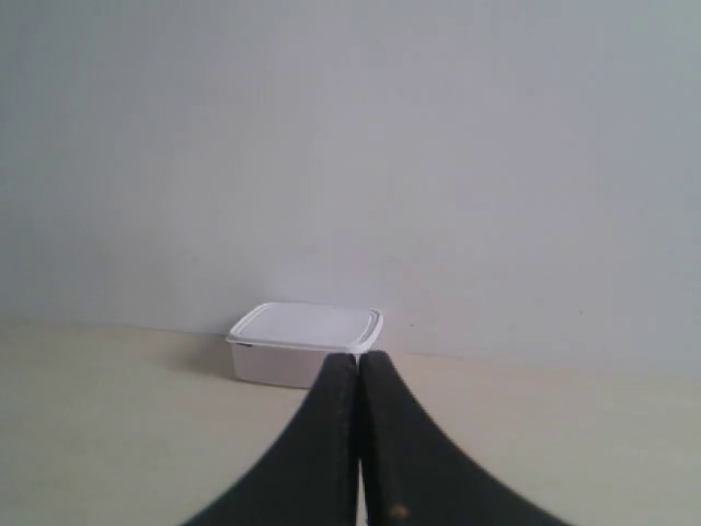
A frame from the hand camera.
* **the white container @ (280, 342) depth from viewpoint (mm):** 659
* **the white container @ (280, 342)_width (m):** 0.177
